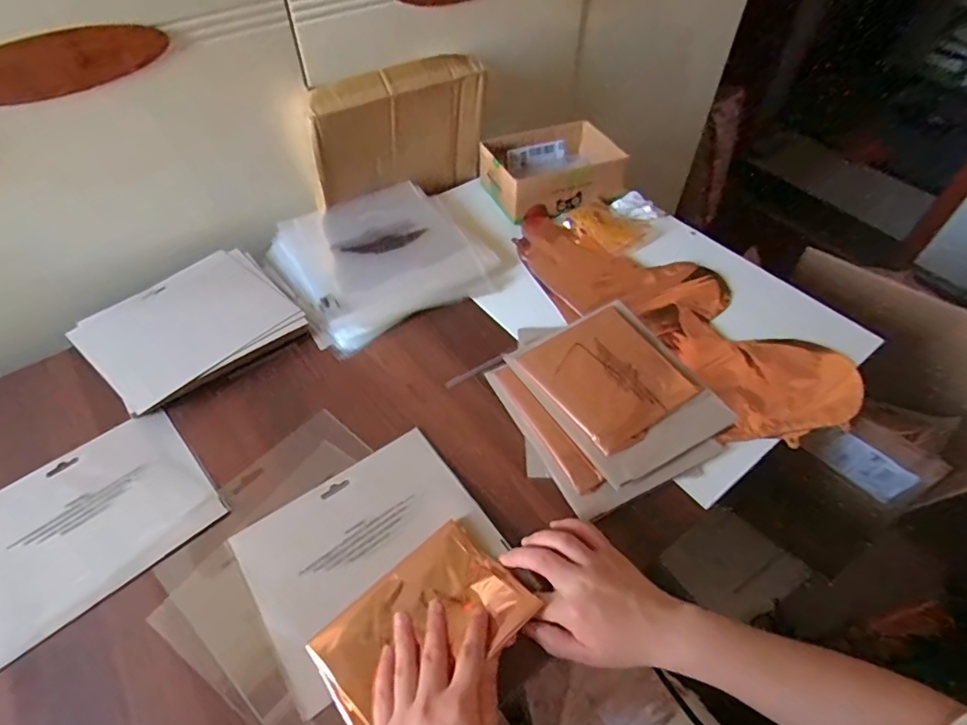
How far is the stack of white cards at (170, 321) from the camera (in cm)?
58.5
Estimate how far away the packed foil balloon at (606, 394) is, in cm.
54.7
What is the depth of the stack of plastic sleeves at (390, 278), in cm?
66.9
